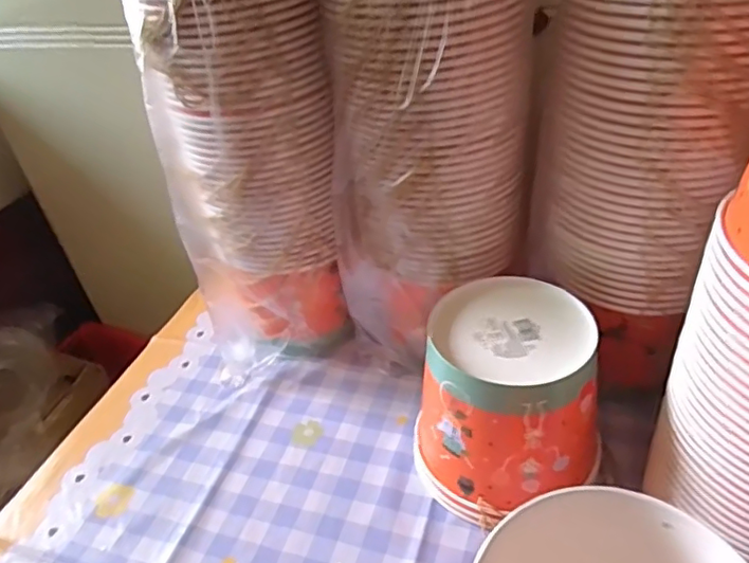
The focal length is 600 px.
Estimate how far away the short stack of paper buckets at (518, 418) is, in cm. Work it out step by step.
Edges: (489, 277), (489, 529)
Real span ≈ 21.6 cm
Span in pixels = 529 − 277 = 252 px
Depth = focal length × real span ÷ span in pixels = 600 × 21.6 ÷ 252 = 51.4 cm
